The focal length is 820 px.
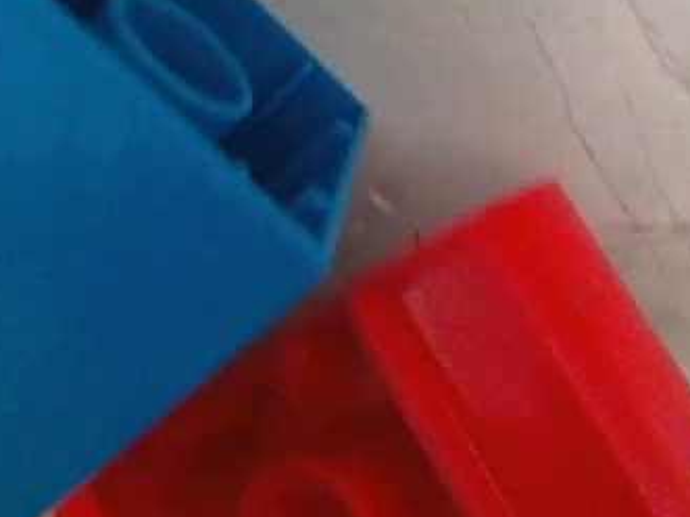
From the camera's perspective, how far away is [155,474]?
7.3cm

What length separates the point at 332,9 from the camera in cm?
7.3

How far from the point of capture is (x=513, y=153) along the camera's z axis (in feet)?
0.26

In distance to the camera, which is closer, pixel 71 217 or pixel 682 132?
pixel 71 217

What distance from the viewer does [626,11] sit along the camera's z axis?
7.0 cm

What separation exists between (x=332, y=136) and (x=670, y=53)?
32 mm

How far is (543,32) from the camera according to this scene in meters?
0.07

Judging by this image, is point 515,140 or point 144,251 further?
point 515,140

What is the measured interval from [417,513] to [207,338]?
27 millimetres

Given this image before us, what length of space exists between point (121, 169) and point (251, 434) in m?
0.03

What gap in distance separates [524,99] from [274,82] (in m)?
0.02

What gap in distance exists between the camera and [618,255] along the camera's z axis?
0.08 meters

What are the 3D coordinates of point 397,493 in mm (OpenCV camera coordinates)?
(4, 19, 70)

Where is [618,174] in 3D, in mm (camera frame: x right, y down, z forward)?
(26, -8, 78)

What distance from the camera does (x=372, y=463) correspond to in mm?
71

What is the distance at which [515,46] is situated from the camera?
73mm

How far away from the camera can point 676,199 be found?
78mm

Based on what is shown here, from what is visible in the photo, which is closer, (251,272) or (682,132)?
(251,272)

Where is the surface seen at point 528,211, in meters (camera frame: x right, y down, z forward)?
(0.015, -0.004, 0.066)
